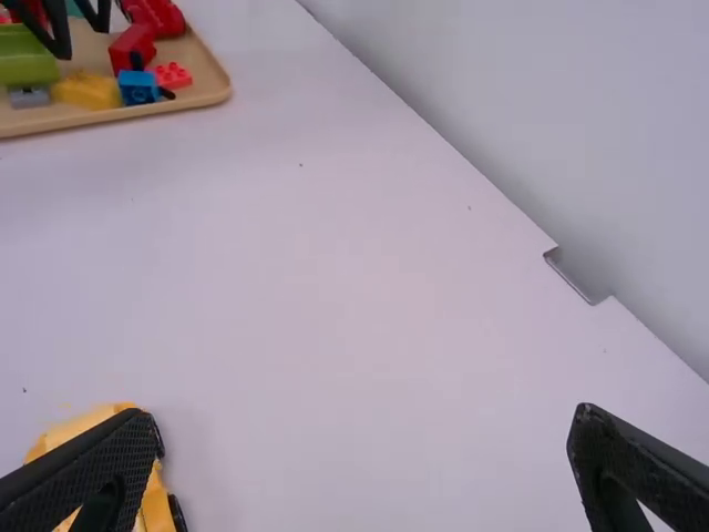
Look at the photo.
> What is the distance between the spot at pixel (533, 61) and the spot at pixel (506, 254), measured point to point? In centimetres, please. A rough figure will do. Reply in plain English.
Straight-line distance, the spot at pixel (533, 61) to the spot at pixel (506, 254): 19 centimetres.
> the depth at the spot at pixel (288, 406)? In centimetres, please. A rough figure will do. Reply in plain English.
The estimated depth of the spot at pixel (288, 406) from the camera is 28 centimetres.
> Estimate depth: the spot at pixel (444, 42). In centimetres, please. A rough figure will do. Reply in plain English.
Measured from the camera, the spot at pixel (444, 42) is 49 centimetres away.
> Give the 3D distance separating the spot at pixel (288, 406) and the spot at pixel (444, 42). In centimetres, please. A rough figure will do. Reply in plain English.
The distance from the spot at pixel (288, 406) to the spot at pixel (444, 42) is 43 centimetres.
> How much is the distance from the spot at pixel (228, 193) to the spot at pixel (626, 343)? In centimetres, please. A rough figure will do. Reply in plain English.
Straight-line distance, the spot at pixel (228, 193) to the spot at pixel (626, 343): 37 centimetres.
